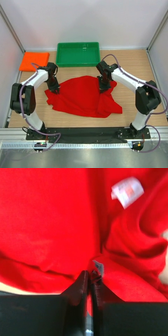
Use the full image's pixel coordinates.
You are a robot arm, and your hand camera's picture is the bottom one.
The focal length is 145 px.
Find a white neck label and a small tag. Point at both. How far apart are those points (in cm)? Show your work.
White neck label: at (127, 192), depth ≈ 14.7 cm
Small tag: at (98, 267), depth ≈ 13.1 cm
Difference in the image plane ≈ 8.1 cm
Depth difference = 14.7 - 13.1 = 1.6 cm
Straight-line distance = sqrt(difference in the image plane^2 + depth difference^2) = sqrt(8.1^2 + 1.6^2) = 8.3 cm
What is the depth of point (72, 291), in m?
0.09
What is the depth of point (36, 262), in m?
0.26
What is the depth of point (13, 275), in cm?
26.4
